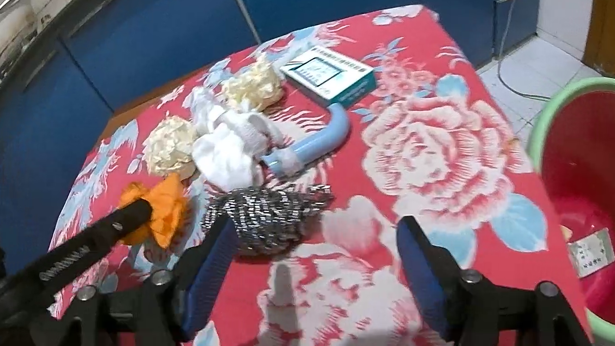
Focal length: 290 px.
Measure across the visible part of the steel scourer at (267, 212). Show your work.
Physical size: about 4.2 cm
Opposite edges: (265, 187), (271, 257)
Apparent size = sqrt((271 - 265)^2 + (257 - 187)^2) = 70 px
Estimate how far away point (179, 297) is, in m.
0.064
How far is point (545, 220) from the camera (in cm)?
12.1
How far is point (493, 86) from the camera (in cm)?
92.6
